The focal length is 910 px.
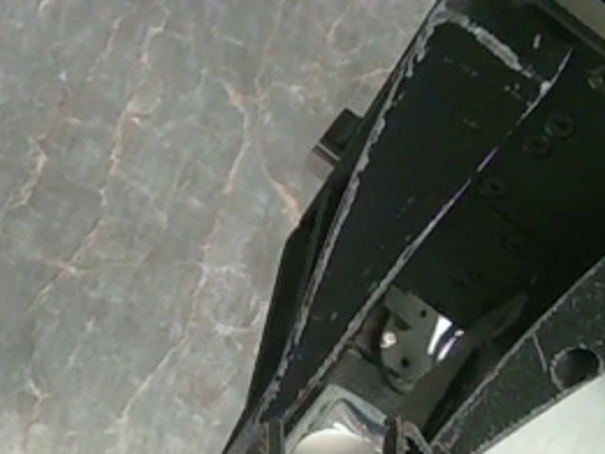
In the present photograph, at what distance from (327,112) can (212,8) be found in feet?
0.330

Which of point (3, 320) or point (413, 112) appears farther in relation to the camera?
point (3, 320)

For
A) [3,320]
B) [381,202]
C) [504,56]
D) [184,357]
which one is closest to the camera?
[504,56]

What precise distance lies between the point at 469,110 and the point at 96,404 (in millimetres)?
359

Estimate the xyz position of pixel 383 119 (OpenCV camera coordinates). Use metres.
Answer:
(0.014, -0.018, 0.159)

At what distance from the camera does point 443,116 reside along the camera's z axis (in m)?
0.154

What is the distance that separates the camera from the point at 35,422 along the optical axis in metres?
0.445

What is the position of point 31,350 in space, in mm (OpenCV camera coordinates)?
(-135, 63, 456)

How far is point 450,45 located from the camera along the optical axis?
0.146 meters

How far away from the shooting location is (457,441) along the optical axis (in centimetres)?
17.6

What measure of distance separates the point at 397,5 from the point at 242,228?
249 mm

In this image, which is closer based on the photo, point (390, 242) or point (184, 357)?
point (390, 242)

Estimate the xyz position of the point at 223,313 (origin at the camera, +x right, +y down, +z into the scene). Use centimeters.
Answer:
(-4.5, 5.1, 52.6)

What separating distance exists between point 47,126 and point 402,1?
1.044 feet

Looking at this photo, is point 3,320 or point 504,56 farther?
point 3,320

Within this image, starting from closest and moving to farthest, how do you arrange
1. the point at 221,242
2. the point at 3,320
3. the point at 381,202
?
1. the point at 381,202
2. the point at 3,320
3. the point at 221,242

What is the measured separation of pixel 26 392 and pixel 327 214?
1.011ft

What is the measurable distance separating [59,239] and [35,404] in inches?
3.51

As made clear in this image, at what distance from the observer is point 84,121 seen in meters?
0.519

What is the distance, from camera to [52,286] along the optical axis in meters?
0.475

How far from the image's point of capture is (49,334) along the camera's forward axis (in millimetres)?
465

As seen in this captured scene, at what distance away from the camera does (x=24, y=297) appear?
0.465m

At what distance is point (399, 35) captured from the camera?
694 millimetres
